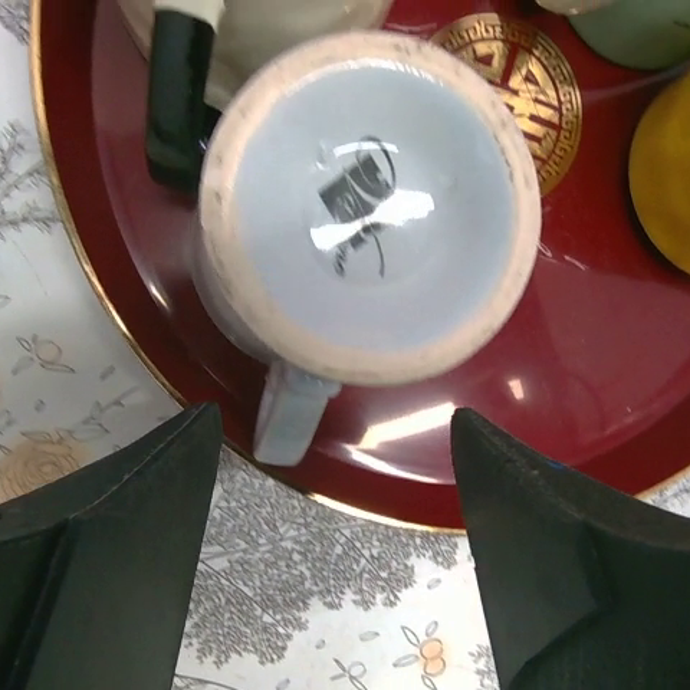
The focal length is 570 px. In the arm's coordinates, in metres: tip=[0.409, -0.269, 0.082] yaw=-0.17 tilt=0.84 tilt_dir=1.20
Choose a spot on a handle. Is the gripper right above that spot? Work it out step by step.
Handle: at (295, 398)
Where the gripper would land: (334, 418)
Offset right in the image ≈ -0.011 m
Offset up in the image ≈ 0.007 m
Image right, in the arm's axes = (cos(yaw), sin(yaw)) = (cos(-0.17), sin(-0.17)) = (0.986, -0.169)
Image up, in the arm's axes = (-sin(yaw), cos(yaw)) = (0.169, 0.986)
Move = offset right · image right + offset up · image up = -0.011 · (0.986, -0.169) + 0.007 · (0.169, 0.986) = (-0.010, 0.009) m
Goal = tip + move = (0.409, -0.269) + (-0.010, 0.009) = (0.399, -0.260) m
Distance to move = √((-0.010)² + 0.009²) = 0.013 m
Lined up (within 0.02 m)? 0.013 < 0.02, so yes
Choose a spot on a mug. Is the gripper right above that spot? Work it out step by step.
Mug: at (368, 222)
Where the gripper would land: (334, 418)
Offset right in the image ≈ -0.001 m
Offset up in the image ≈ 0.046 m
Image right, in the arm's axes = (cos(yaw), sin(yaw)) = (cos(-0.17), sin(-0.17)) = (0.986, -0.169)
Image up, in the arm's axes = (-sin(yaw), cos(yaw)) = (0.169, 0.986)
Move = offset right · image right + offset up · image up = -0.001 · (0.986, -0.169) + 0.046 · (0.169, 0.986) = (0.007, 0.046) m
Goal = tip + move = (0.409, -0.269) + (0.007, 0.046) = (0.416, -0.223) m
Distance to move = √(0.007² + 0.046²) = 0.047 m
Lined up (within 0.02 m)? 0.047 ≥ 0.02, so no
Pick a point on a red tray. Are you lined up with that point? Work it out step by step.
Red tray: at (627, 365)
Where the gripper would land: (334, 418)
Offset right in the image ≈ 0.130 m
Offset up in the image ≈ 0.008 m
Image right, in the arm's axes = (cos(yaw), sin(yaw)) = (cos(-0.17), sin(-0.17)) = (0.986, -0.169)
Image up, in the arm's axes = (-sin(yaw), cos(yaw)) = (0.169, 0.986)
Move = offset right · image right + offset up · image up = 0.130 · (0.986, -0.169) + 0.008 · (0.169, 0.986) = (0.130, -0.014) m
Goal = tip + move = (0.409, -0.269) + (0.130, -0.014) = (0.539, -0.283) m
Distance to move = √(0.130² + (-0.014)²) = 0.131 m
Lined up (within 0.02 m)? 0.131 ≥ 0.02, so no
